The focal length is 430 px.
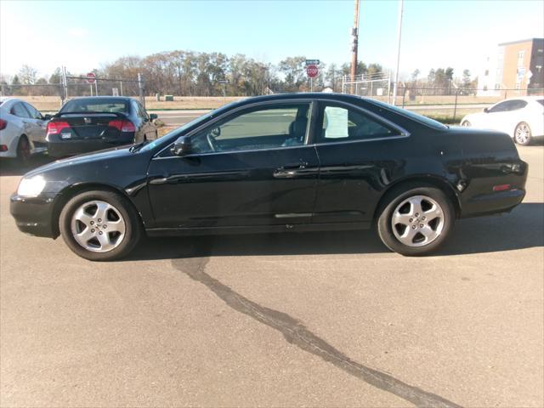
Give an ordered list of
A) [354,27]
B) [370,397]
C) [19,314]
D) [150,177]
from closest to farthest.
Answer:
[370,397], [19,314], [150,177], [354,27]

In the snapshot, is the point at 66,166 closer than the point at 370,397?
No

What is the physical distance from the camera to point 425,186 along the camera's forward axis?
427 centimetres

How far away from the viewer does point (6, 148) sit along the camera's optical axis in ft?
29.6

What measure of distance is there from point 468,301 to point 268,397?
196cm

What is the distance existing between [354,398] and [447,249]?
107 inches

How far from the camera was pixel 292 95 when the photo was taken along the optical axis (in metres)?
4.37

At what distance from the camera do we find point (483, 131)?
455 cm

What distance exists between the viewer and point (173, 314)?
3268 mm

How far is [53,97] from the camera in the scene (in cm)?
3250

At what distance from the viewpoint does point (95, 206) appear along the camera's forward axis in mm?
4180

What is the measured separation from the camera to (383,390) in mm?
2424

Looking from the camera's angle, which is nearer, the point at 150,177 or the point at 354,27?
the point at 150,177

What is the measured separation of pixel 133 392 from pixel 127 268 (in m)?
1.88

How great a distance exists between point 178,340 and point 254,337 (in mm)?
524

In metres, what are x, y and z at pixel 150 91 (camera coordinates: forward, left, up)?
(49.25, 13.97, 12.99)

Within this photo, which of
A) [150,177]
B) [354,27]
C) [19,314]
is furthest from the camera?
[354,27]

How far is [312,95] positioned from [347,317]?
2.27m

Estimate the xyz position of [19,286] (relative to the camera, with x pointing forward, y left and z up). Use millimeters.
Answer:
(3799, 2242, -730)

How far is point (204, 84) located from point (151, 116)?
1309 inches

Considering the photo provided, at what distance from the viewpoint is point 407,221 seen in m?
4.30

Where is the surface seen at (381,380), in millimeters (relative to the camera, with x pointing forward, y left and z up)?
(2506, -641, -1035)

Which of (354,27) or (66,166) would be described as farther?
(354,27)
